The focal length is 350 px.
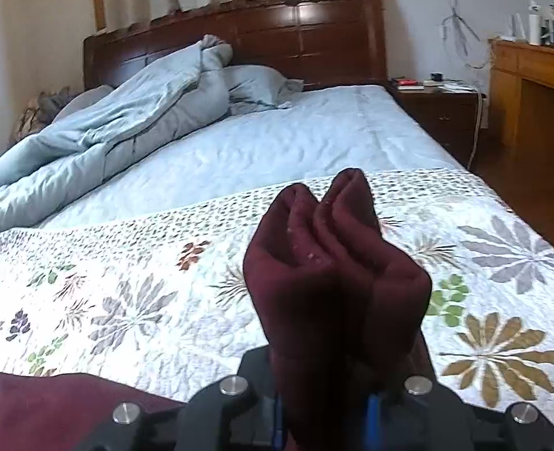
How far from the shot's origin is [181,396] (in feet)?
1.14

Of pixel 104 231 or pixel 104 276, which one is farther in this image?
pixel 104 231

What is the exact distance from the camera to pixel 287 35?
1.70 meters

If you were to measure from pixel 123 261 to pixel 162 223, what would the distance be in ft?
0.47

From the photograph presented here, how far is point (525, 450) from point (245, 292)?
1.444 ft

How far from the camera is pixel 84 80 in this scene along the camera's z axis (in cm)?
185.8

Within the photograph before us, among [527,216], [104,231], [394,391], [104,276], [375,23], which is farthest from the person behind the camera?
[375,23]

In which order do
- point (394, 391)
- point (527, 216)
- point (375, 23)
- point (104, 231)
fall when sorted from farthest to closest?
point (375, 23)
point (527, 216)
point (104, 231)
point (394, 391)

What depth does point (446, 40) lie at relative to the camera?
173.0cm

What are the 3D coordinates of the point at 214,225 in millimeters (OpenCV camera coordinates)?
(-124, 0, 683)

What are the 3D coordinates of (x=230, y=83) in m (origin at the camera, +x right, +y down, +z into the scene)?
(-0.220, -0.621, 1.457)

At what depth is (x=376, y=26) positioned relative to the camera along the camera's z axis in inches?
64.29

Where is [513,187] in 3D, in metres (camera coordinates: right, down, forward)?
(1.230, -0.211, 1.532)

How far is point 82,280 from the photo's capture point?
621mm

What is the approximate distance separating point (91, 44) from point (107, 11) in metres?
0.24

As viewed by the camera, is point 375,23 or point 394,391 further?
point 375,23

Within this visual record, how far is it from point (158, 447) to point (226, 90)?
1461 mm

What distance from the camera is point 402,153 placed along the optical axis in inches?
34.33

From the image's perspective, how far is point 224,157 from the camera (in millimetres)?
1053

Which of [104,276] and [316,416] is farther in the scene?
[104,276]

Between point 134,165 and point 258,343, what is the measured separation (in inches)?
38.76

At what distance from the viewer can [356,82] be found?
1.77 m

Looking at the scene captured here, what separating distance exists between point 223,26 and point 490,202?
5.671 feet
